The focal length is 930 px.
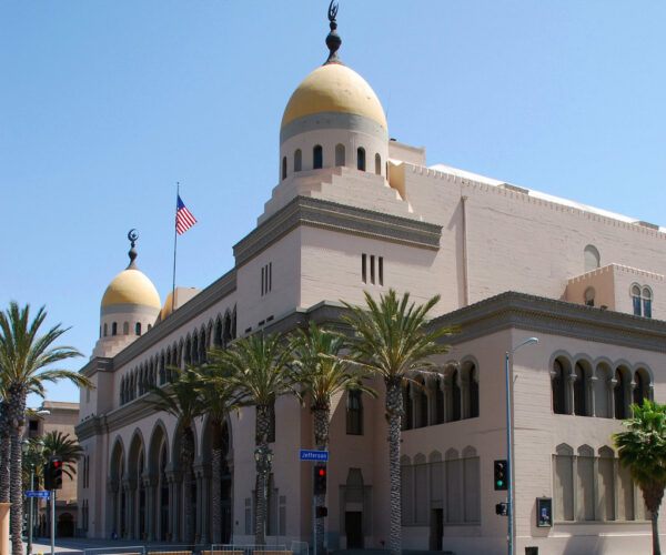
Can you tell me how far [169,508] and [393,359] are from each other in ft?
114

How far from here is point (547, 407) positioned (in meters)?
39.2

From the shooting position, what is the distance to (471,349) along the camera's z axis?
4147 centimetres

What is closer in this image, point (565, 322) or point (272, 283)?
point (565, 322)

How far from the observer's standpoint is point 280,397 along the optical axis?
4750cm

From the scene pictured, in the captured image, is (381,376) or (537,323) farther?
(381,376)

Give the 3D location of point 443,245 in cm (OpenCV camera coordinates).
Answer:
(619, -177, 5191)

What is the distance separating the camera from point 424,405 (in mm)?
45031

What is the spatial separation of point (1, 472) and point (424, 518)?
20.3 metres

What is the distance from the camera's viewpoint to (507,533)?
36.9 meters

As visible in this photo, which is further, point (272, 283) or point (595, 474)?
point (272, 283)

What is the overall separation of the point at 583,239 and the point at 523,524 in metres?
24.4

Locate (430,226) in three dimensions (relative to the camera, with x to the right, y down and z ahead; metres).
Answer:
(5.34, -2.78, 50.91)

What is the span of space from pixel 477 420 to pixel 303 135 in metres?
19.9

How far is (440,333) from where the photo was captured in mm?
37969

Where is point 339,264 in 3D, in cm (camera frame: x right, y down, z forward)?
(32, -67, 4834)

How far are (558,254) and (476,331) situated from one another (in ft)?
54.2

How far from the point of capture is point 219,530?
157 ft

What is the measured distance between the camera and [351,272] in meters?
48.5

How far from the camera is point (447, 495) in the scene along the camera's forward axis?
41750 millimetres

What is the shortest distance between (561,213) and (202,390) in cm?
2463
